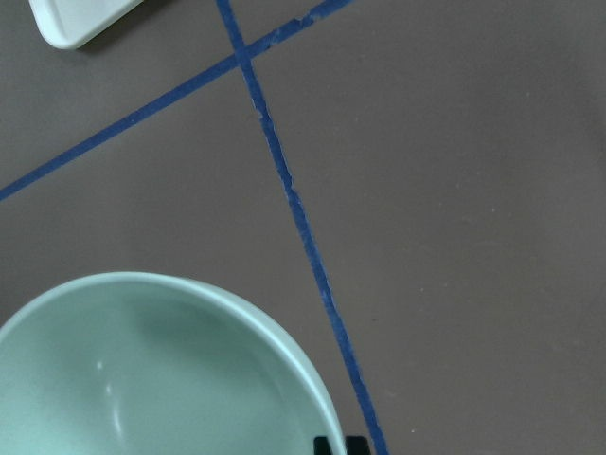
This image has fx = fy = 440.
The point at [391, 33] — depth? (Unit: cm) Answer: The camera is 28.4 cm from the point at [391, 33].
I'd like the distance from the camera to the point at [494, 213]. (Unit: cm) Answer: Somewhere near 27.5 cm.
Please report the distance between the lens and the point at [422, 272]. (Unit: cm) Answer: Around 29.6 cm.
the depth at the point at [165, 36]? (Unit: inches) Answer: Roughly 13.6 in from the viewpoint.
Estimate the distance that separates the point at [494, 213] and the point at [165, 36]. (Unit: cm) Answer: Roughly 27.9 cm.
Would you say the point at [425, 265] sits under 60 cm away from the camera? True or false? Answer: True.
